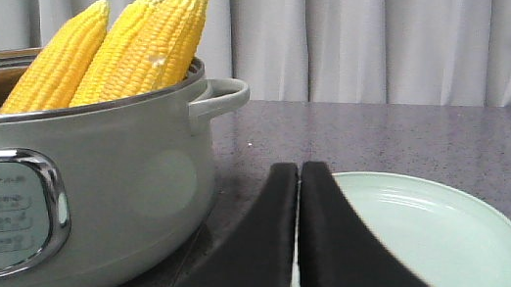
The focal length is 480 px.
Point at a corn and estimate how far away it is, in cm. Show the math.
Position in the image: (47, 86)
Endpoints: (42, 50), (81, 77)
Size in the image = √((81 - 42)² + (77 - 50)²) = 47 px
Actual size ≈ 4.3 cm
Distance = focal length × actual size / size in the image = 480 × 4.3 / 47 = 43.9 cm
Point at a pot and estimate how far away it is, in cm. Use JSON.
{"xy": [99, 187], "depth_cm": 29.1}
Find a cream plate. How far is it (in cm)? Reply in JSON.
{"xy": [471, 254], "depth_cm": 36.1}
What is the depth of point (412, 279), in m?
0.071
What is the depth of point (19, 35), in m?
0.830
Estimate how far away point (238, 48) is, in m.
0.811
